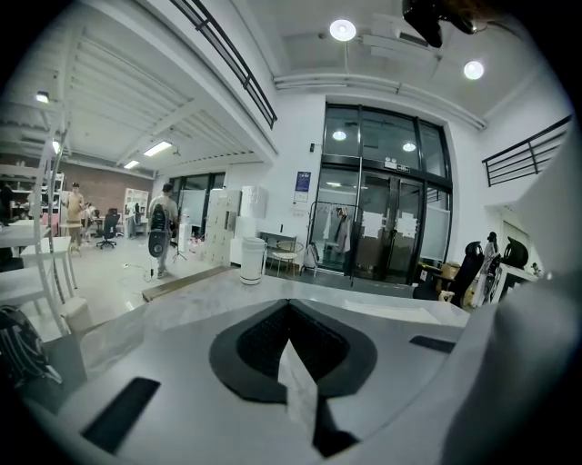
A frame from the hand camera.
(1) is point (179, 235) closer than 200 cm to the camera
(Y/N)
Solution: N
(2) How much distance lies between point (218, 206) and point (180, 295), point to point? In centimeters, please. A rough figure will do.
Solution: 288 cm
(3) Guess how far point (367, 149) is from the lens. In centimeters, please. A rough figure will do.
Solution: 263 cm
